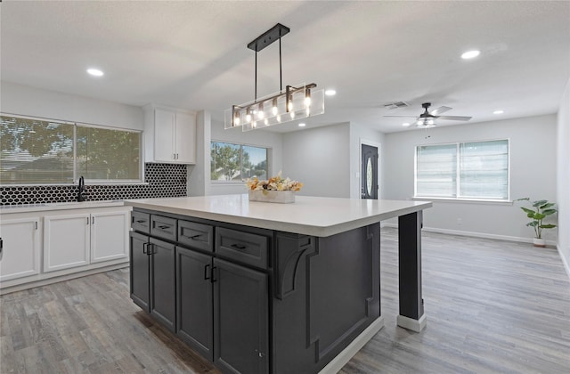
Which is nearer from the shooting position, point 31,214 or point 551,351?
point 551,351

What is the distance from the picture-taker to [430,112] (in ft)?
14.2

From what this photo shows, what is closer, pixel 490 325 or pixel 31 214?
pixel 490 325

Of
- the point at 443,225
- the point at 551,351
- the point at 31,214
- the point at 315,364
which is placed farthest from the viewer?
the point at 443,225

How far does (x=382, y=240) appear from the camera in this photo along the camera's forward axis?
5457 millimetres

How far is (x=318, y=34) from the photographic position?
2295 millimetres

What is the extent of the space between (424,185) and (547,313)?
438cm

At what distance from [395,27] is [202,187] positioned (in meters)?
3.58

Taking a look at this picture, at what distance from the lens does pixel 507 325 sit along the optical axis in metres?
2.32

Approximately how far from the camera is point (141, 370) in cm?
178

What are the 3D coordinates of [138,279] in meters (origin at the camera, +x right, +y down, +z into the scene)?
(-1.25, 0.78, 2.47)

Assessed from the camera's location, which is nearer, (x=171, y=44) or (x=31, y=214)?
(x=171, y=44)

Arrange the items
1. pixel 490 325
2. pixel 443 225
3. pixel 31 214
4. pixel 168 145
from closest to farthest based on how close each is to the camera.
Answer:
pixel 490 325
pixel 31 214
pixel 168 145
pixel 443 225

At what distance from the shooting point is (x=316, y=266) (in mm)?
1677

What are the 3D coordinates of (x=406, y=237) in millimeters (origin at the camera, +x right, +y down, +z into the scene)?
(931, 385, 2221)

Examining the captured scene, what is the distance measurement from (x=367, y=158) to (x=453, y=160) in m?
1.81

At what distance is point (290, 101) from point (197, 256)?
1.29 meters

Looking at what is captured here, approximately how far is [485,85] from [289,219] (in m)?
3.51

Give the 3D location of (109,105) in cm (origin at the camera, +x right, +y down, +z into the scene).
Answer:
(-251, -116, 414)

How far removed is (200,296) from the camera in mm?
1807

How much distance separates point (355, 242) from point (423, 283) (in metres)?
1.75

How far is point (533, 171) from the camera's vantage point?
17.4 ft

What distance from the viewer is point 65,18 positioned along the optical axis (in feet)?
6.77
